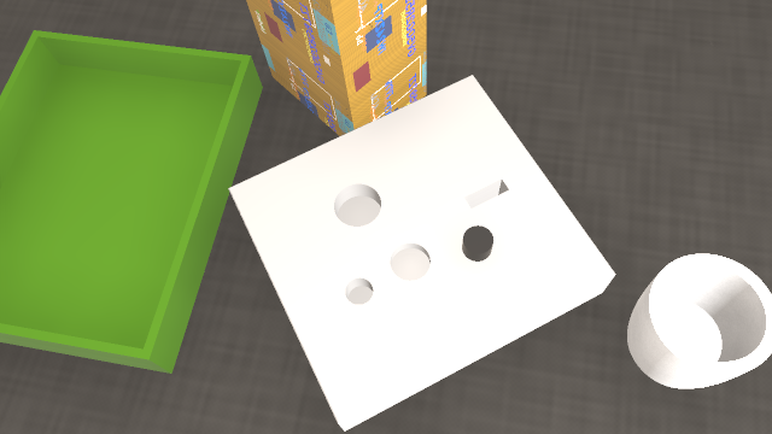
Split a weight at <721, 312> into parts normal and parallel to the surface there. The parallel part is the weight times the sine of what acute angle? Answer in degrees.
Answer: 84
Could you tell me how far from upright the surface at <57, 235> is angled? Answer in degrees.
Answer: 90
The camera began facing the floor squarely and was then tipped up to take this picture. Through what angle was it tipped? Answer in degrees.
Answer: 25
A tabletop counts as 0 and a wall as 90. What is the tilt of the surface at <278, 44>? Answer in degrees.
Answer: 90
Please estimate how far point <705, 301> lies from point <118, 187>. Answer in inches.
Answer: 11
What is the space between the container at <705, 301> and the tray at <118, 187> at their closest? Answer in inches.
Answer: 8
